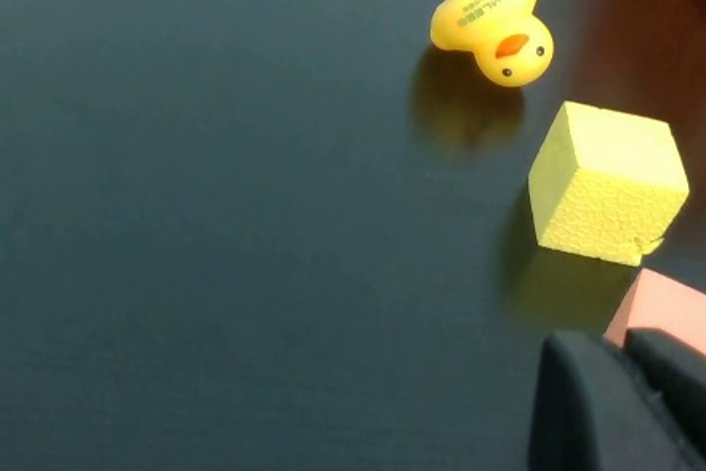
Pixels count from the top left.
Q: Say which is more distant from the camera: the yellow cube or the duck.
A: duck
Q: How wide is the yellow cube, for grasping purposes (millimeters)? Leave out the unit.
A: 53
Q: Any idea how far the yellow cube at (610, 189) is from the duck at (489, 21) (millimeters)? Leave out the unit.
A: 100
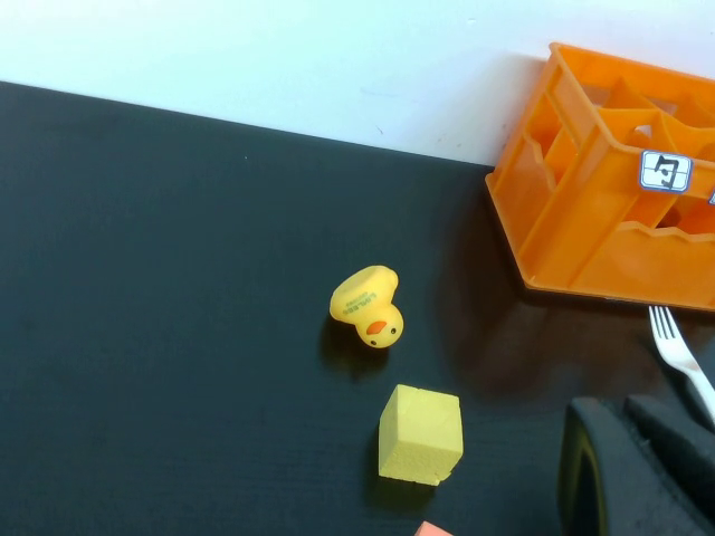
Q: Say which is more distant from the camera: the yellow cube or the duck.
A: duck
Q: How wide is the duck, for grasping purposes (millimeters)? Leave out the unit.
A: 48
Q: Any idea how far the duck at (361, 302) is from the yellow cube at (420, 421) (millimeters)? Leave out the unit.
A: 91
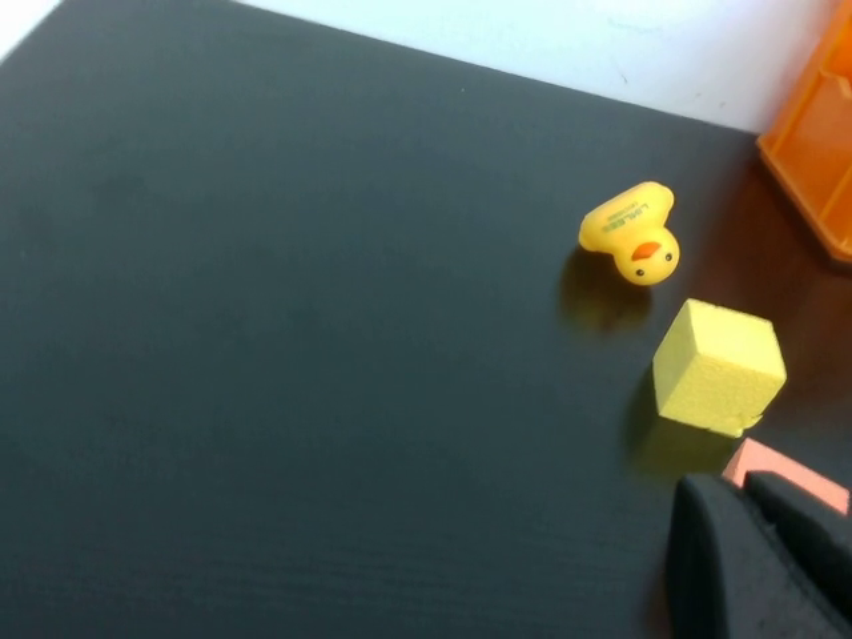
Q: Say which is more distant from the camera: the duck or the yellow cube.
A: duck
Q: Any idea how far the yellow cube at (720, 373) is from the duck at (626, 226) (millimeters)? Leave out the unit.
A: 101
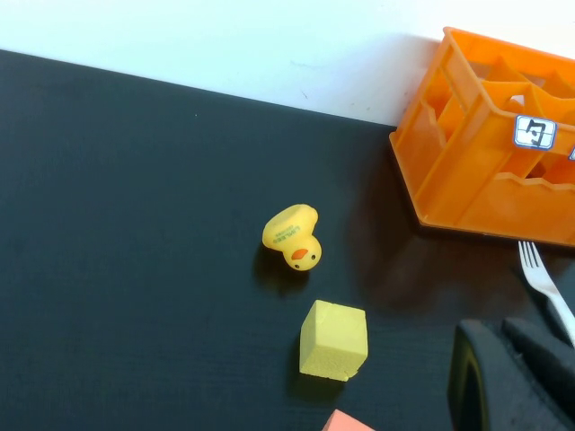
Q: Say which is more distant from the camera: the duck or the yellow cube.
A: duck
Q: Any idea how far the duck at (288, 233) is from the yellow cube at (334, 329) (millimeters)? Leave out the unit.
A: 90
